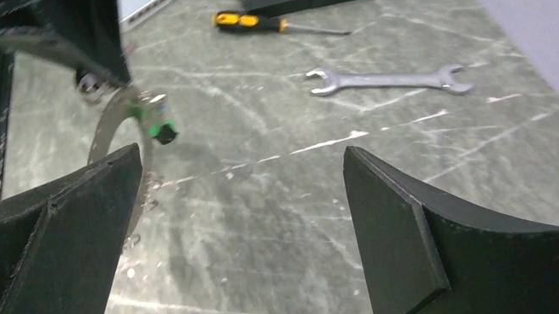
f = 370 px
The wrench @ 439,80 is placed, relative to the screwdriver @ 233,21, to the right in this shot.
Considering only the image's vertical axis, the way the screwdriver @ 233,21 lies from the wrench @ 439,80 is up.
